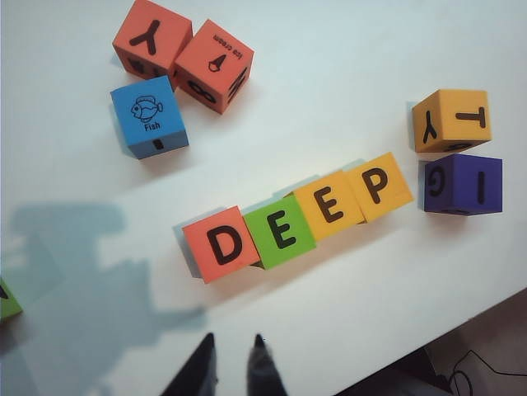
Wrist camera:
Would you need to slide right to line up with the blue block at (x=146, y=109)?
No.
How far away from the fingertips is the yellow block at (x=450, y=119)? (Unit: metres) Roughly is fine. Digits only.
0.34
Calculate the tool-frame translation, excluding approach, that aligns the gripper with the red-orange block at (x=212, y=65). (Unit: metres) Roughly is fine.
left: 0.04, up: 0.02
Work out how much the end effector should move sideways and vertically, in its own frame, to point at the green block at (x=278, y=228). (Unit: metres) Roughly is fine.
right: 0.01, down: 0.10
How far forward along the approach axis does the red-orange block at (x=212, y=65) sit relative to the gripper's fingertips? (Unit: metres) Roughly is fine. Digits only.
0.28
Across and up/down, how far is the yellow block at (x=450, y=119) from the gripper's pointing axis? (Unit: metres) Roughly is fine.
right: 0.18, down: 0.03
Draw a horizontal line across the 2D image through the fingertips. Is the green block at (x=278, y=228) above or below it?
Above.
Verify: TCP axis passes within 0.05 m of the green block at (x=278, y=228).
No.
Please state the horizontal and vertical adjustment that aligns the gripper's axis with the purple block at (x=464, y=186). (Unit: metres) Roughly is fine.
right: 0.19, down: 0.08
